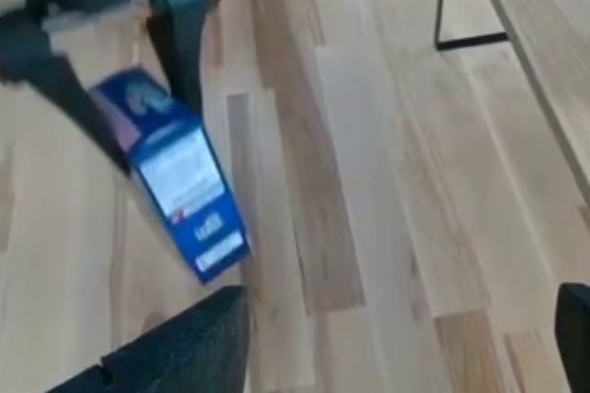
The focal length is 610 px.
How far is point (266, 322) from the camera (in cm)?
43.5
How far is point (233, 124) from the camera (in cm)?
54.2
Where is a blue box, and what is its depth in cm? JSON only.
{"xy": [156, 122], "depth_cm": 31.1}
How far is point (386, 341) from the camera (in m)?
0.423
